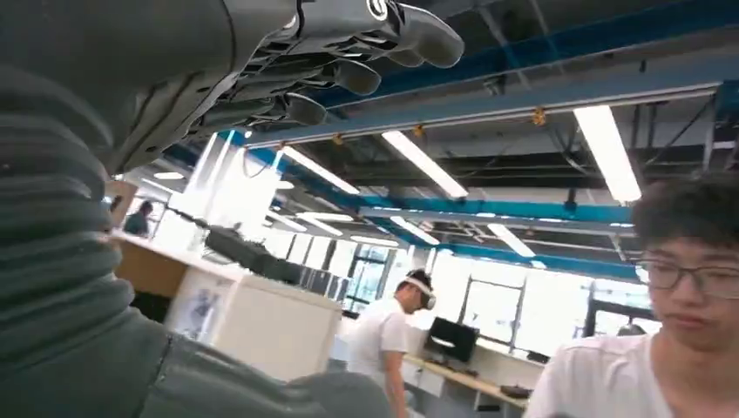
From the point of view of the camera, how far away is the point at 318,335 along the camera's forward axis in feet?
2.180

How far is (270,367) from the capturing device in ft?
2.026

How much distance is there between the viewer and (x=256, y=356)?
0.605 metres

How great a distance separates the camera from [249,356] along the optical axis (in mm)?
599

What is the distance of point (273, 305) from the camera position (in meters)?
0.622

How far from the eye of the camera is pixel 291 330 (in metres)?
0.637

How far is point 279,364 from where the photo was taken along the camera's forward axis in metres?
0.625
